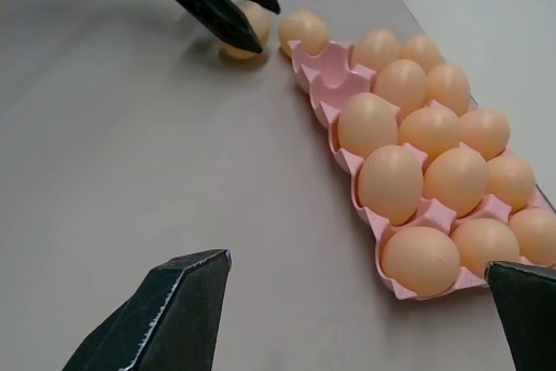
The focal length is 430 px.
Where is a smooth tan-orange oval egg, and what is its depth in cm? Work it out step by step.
Location: (418, 257)
Edges: (390, 238), (453, 279)
Size in pixels = √((453 - 390)² + (279 - 238)²) = 75 px
True size ≈ 4.0 cm
Depth = focal length · true size / size in pixels = 430 · 4.0 / 75 = 22.9 cm
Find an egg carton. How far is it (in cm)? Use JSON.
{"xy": [325, 76], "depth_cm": 34.1}
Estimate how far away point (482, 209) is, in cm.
26.9
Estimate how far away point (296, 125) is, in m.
0.320
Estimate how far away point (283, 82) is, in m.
0.347
